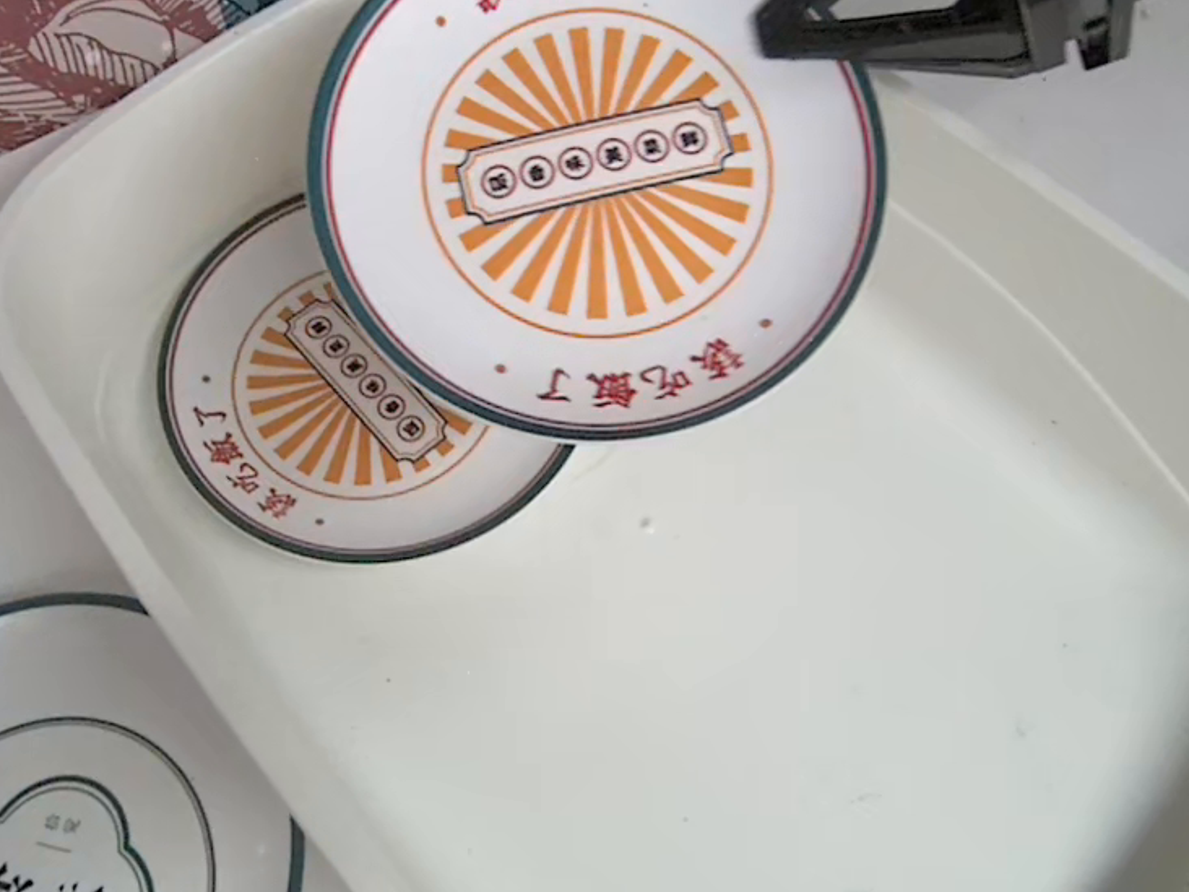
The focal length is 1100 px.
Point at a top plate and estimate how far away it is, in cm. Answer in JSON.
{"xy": [601, 190], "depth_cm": 34.9}
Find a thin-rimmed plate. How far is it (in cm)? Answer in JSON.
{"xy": [26, 848], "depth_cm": 37.0}
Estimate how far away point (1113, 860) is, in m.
0.363
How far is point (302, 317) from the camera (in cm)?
47.0
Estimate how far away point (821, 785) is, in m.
0.376
